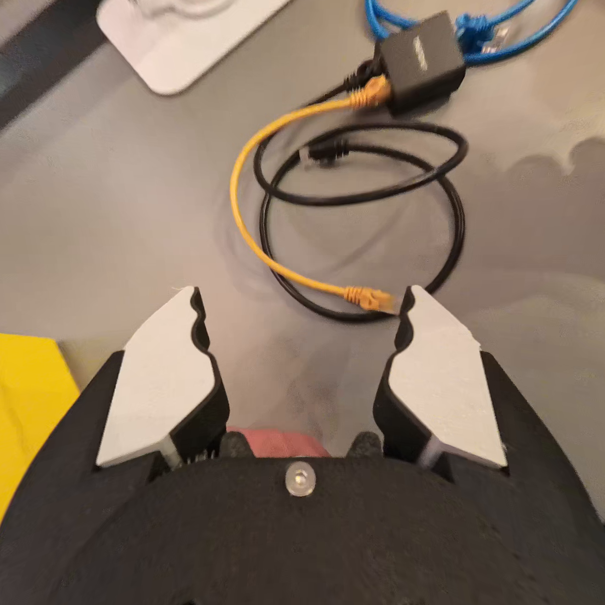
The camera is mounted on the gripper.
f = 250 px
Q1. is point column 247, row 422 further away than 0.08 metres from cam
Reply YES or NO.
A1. YES

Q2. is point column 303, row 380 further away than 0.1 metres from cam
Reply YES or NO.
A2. YES

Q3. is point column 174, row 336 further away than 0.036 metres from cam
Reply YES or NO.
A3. YES

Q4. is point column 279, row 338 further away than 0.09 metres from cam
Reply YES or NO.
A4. YES

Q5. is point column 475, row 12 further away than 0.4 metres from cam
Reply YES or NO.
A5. NO

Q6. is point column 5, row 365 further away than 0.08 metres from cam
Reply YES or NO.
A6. YES

